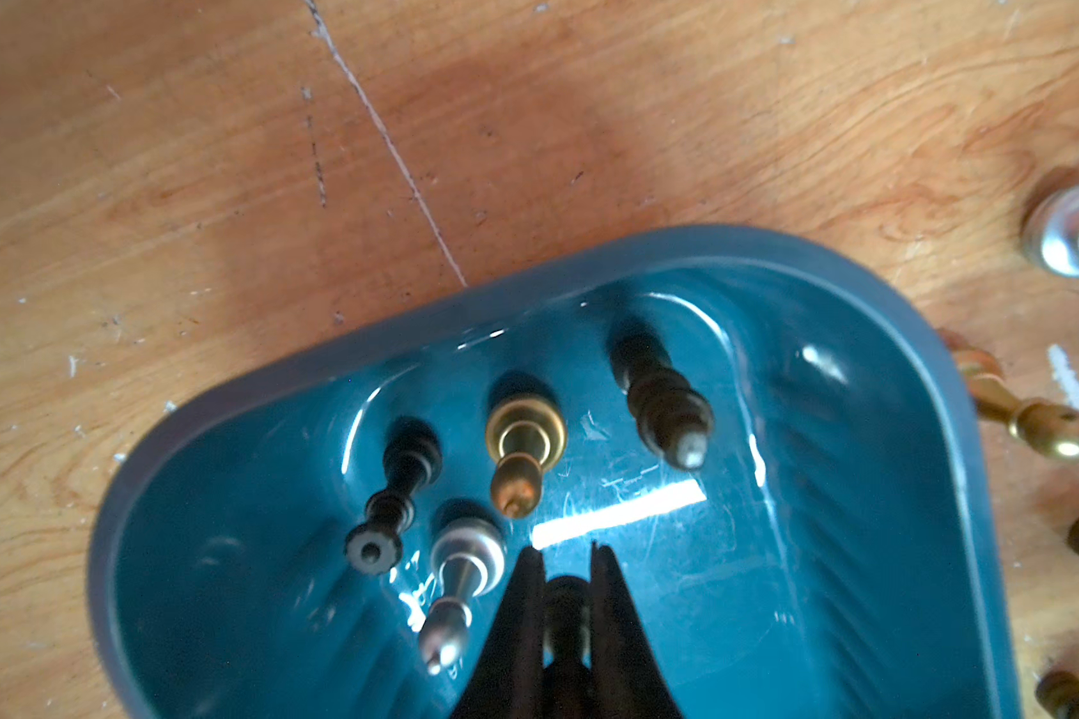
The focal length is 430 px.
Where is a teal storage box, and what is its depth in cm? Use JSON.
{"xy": [803, 254], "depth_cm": 6.5}
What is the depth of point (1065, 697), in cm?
15.6
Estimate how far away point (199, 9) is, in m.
0.118
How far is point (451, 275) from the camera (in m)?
0.132
